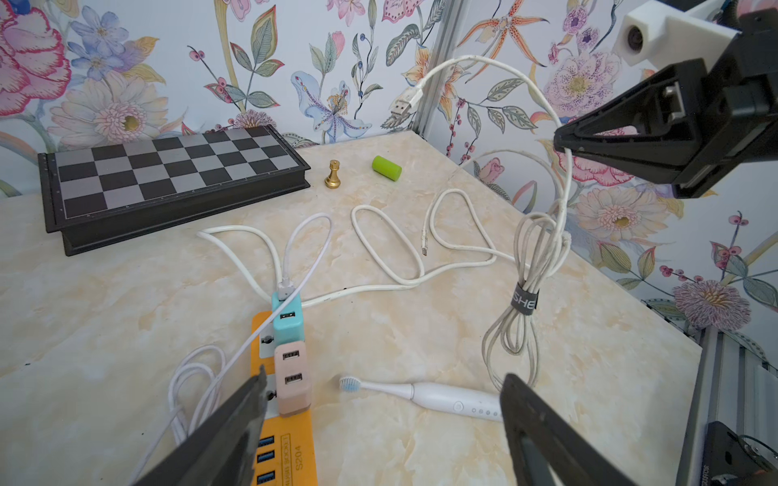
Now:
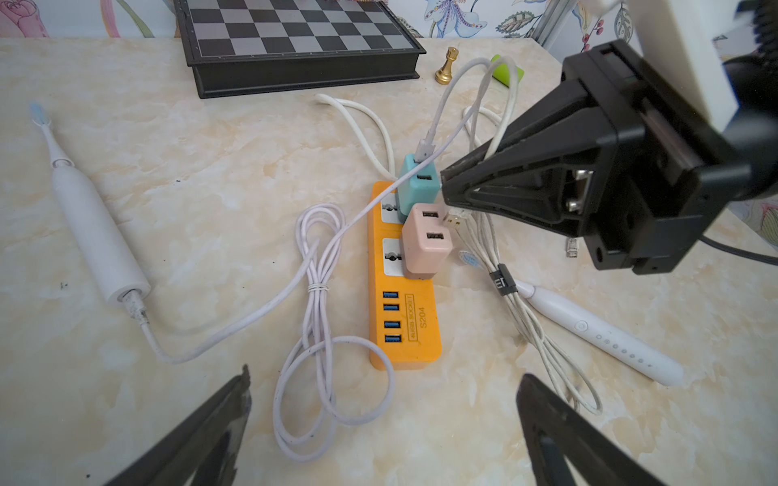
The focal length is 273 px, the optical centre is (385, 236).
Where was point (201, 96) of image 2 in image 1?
[68, 254]
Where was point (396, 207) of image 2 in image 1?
[274, 338]
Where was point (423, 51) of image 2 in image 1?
[308, 167]
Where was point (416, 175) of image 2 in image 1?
[279, 315]
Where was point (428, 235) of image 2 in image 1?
[287, 379]
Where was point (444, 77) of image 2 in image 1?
[332, 183]
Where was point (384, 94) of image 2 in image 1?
[275, 210]
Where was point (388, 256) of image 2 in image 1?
[266, 395]
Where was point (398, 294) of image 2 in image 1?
[273, 438]
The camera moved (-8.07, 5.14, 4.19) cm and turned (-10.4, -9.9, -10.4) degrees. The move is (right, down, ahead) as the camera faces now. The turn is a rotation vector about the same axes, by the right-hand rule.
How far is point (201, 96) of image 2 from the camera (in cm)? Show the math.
In image 1: (68, 254)
Lens distortion: small, but non-square pixels can throw off triangulation
Estimated depth ≈ 32.2 cm
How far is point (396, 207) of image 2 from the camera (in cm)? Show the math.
In image 1: (274, 338)
Lens distortion: small
With the camera's turn undone = (274, 338) rotated by (10.4, 9.9, 10.4) degrees = (319, 266)
Disparity in x = 319 - 396 = -77 px
Pixels from centre = 319 - 385 = -66 px
Depth = (focal length × move right - pixels from centre × move ahead) / disparity = (273 × (-8.07) - (-66) × 4.19) / (-77) = (-2203.11 - (-276.54)) / (-77) = -1926.57 / (-77) = 25.0 cm
